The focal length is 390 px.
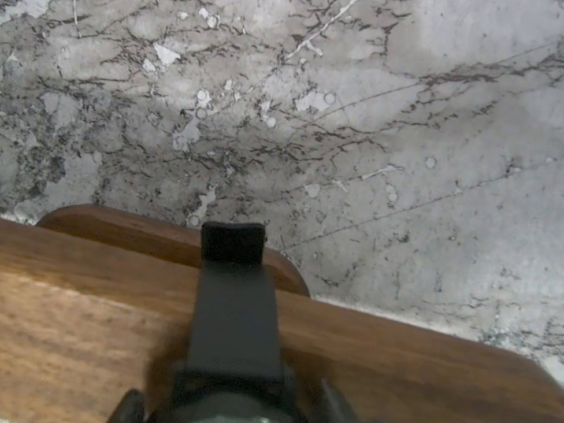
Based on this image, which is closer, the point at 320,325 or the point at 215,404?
the point at 215,404

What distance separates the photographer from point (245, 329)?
9.2 cm

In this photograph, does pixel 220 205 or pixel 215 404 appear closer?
pixel 215 404

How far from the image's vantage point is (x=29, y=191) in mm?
173

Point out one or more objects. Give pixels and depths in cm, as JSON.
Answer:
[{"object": "table", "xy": [353, 38], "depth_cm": 18.3}]

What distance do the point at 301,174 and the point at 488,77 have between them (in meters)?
0.095

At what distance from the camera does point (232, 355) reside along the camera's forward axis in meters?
0.087

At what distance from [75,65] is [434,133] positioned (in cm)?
17.1

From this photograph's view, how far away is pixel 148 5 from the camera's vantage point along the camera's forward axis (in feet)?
0.570

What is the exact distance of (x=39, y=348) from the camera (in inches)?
3.65

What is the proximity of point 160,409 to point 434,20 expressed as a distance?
18.6 centimetres

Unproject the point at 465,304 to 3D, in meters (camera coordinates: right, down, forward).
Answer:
(0.083, 0.039, 0.193)

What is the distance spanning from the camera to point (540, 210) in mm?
194

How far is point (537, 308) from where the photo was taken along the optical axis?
0.644 ft

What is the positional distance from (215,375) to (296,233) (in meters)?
0.106

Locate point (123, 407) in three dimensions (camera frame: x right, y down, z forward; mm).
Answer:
(-35, 40, 84)

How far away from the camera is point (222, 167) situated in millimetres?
181

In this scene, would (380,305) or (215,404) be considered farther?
(380,305)
